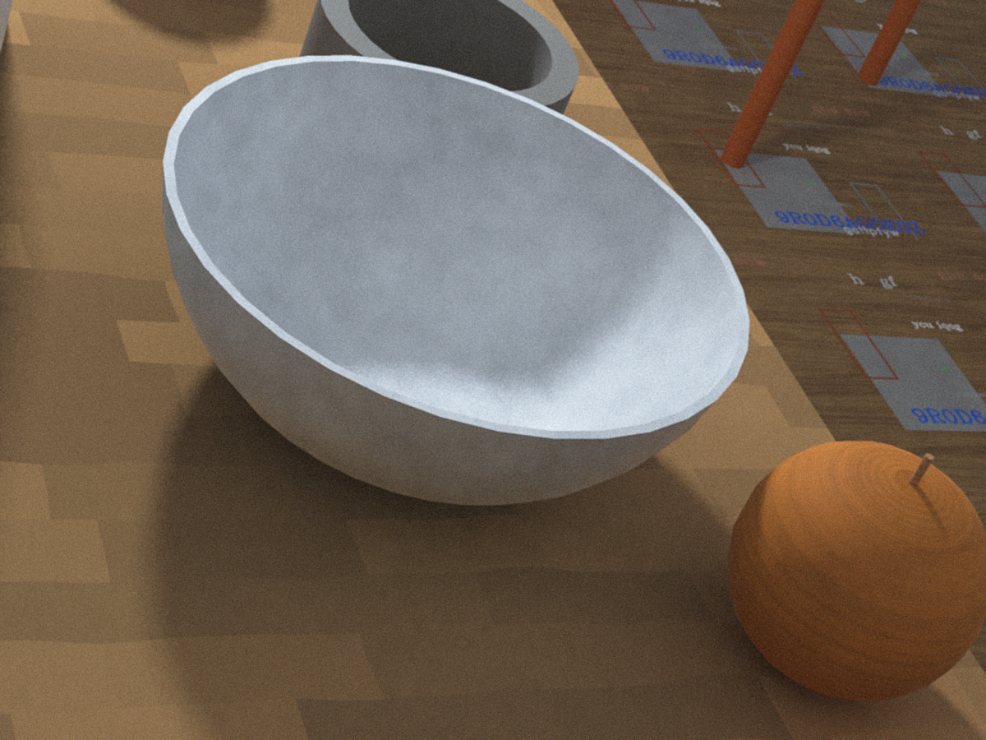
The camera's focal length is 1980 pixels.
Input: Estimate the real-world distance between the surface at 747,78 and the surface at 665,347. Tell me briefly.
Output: I'd say 1.830 m.
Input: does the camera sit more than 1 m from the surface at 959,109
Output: yep
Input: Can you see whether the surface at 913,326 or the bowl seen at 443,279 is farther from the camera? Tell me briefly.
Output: Looks like the surface at 913,326.
